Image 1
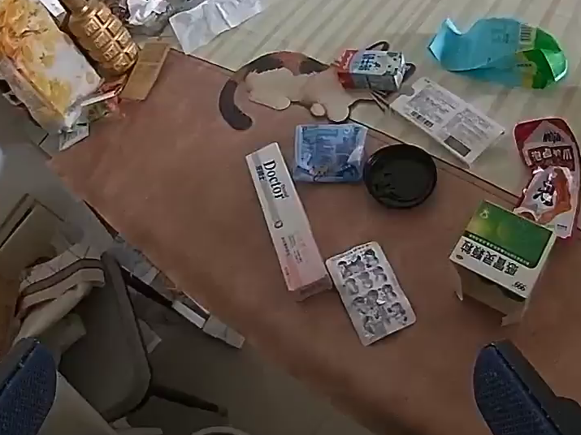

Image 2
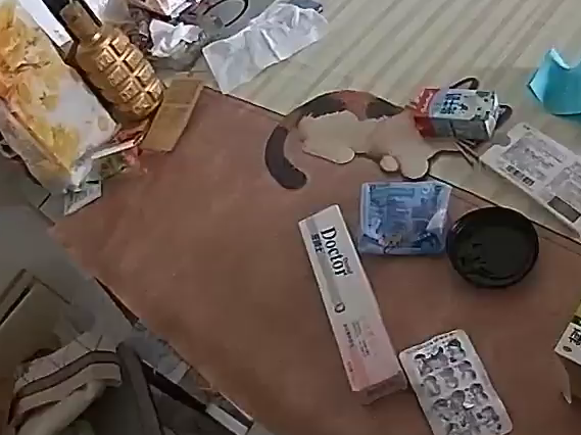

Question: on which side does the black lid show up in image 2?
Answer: right

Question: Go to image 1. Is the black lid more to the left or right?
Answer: right

